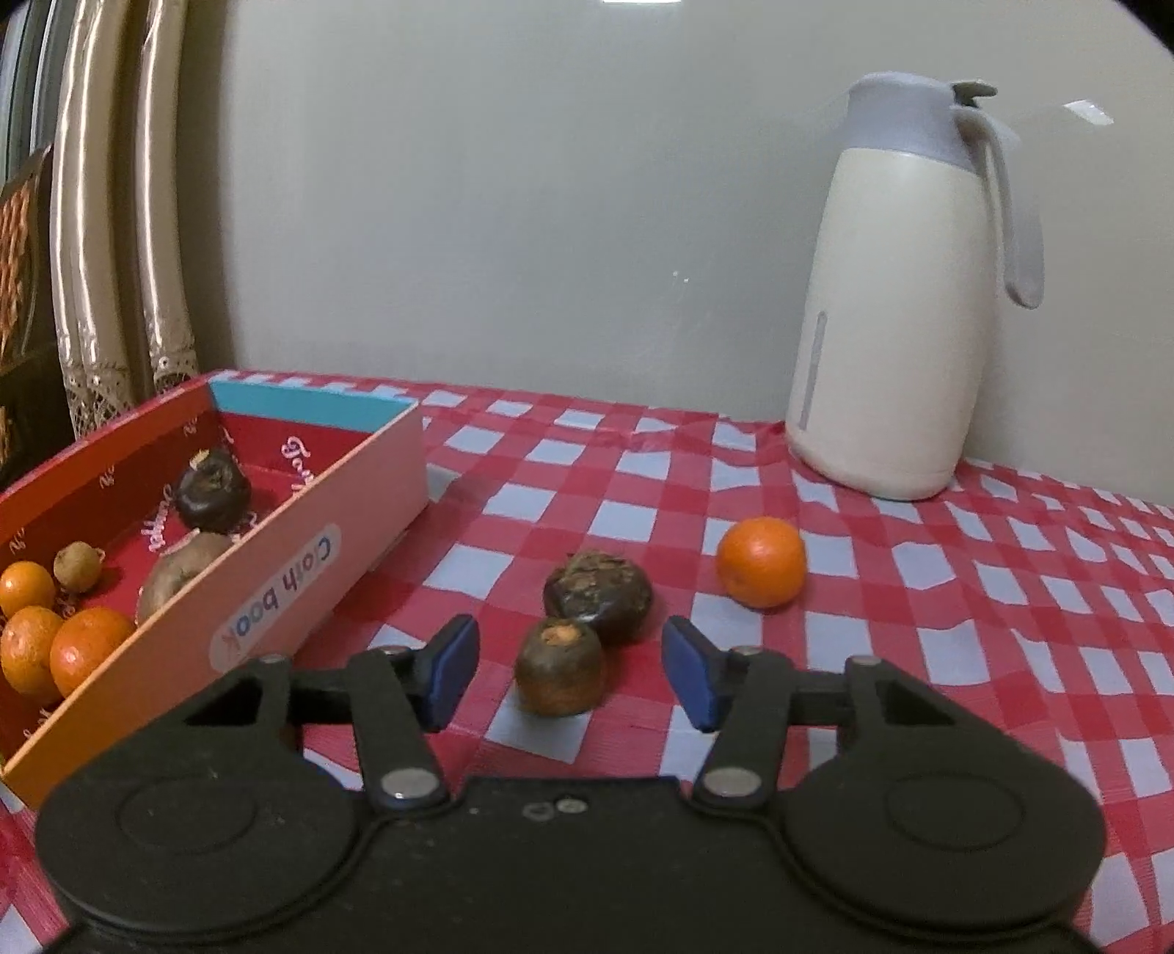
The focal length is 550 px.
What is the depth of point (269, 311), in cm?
52.9
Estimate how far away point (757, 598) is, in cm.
20.9
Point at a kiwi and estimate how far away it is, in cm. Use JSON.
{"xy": [189, 558], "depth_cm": 14.6}
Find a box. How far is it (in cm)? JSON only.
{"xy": [356, 475], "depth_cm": 20.9}
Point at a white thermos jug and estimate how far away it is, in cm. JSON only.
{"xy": [899, 316], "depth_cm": 25.6}
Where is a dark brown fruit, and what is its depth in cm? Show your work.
Location: (560, 660)
Edges: (514, 667), (604, 667)
Apparent size = 604 - 514 = 90 px
True size ≈ 2.9 cm
Distance = focal length × true size / apparent size = 550 × 2.9 / 90 = 17.7 cm
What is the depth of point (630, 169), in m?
0.377
